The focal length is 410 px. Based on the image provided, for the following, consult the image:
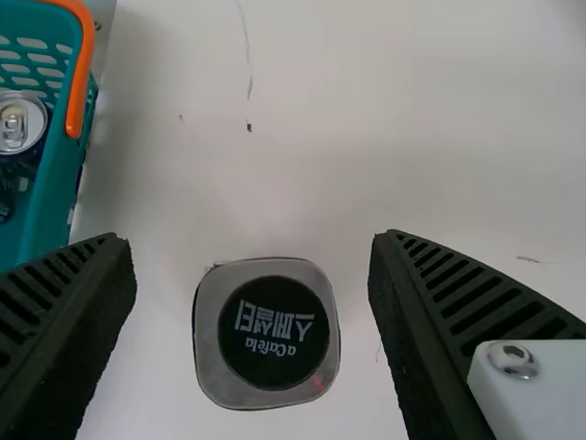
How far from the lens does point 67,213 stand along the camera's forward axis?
28.9 centimetres

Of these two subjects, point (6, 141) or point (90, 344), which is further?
point (6, 141)

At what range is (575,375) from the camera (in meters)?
0.064

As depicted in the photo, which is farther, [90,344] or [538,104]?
[538,104]

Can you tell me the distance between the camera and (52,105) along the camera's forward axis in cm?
42.2

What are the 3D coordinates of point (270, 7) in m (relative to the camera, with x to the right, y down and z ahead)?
(-0.021, -0.200, 0.371)

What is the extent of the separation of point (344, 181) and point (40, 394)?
287mm

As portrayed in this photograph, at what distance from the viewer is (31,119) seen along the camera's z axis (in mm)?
305

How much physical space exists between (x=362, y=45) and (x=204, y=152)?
180 mm

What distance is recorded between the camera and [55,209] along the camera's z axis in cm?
26.2

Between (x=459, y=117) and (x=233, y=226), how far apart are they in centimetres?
22.3

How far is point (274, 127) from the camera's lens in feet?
1.119

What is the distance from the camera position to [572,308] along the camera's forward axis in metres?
0.330

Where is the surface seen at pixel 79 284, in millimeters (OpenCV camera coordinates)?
(-50, 15, 93)

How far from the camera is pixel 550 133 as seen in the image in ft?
1.210

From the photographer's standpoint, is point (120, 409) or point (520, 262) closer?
point (120, 409)

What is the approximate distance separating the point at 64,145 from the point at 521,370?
28.5cm

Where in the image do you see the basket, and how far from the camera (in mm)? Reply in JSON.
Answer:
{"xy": [51, 208], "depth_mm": 253}
